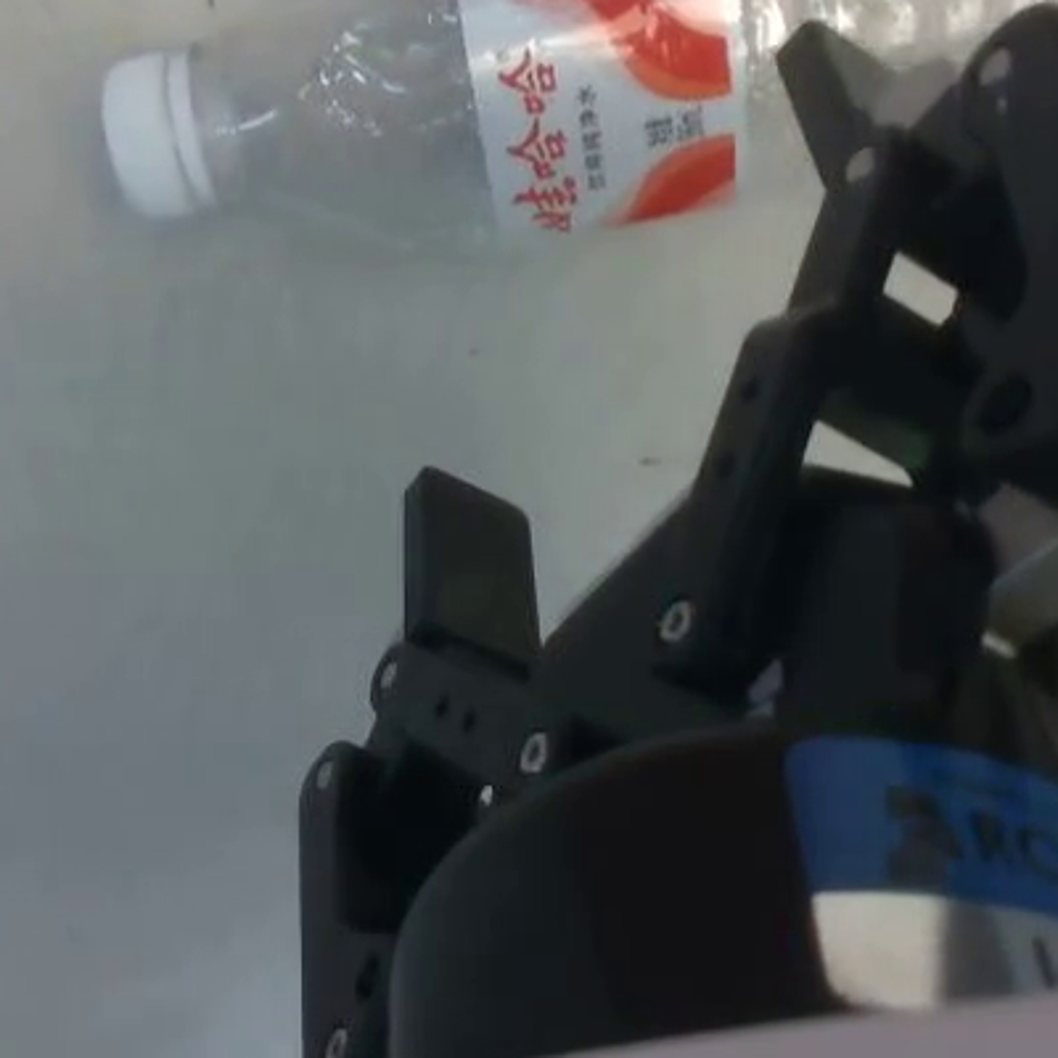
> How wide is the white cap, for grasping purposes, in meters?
0.018 meters.
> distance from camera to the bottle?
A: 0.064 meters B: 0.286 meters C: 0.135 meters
B
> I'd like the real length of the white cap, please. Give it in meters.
0.031 meters.
